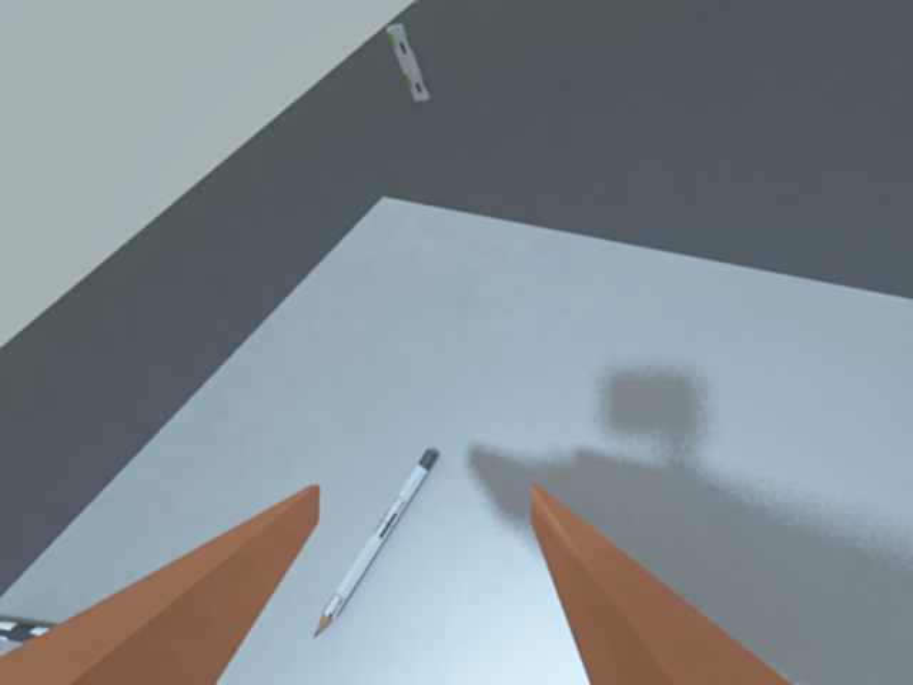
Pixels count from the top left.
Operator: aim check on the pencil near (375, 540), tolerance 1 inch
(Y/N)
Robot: N
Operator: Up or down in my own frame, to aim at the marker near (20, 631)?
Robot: down
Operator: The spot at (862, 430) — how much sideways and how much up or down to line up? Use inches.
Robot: 9.3 inches right / 0.4 inches up
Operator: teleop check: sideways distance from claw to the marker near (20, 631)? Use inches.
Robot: 14.1 inches left
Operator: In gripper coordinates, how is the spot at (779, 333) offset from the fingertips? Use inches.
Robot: 9.0 inches right / 2.5 inches up / 4.3 inches forward
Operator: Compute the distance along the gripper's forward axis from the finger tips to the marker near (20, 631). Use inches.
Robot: 7.1 inches
